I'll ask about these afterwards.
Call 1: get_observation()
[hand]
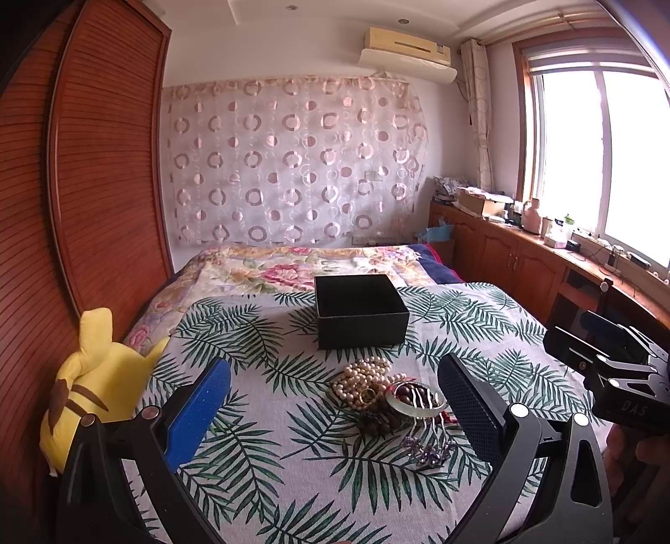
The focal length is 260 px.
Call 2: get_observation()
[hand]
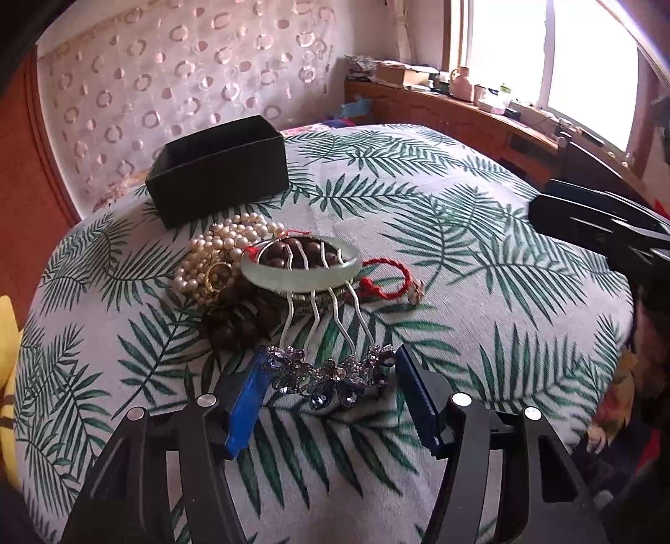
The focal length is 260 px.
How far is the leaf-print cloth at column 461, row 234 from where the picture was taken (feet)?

Estimated at 0.6 ft.

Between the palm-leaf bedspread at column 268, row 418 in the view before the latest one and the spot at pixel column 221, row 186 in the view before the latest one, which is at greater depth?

I'd go with the spot at pixel column 221, row 186 in the view before the latest one.

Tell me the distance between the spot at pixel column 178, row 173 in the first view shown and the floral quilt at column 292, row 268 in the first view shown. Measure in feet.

Just about 4.8 ft.

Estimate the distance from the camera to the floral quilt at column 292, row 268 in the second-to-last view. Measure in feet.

I'd estimate 4.4 ft.

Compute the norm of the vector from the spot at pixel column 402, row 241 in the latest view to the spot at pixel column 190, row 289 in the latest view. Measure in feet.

Just about 0.5 ft.

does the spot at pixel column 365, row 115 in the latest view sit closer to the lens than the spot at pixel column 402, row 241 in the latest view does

nope

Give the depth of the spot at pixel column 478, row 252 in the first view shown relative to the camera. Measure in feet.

That's 5.5 ft.

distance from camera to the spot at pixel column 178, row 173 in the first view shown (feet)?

Roughly 5.7 ft from the viewpoint.

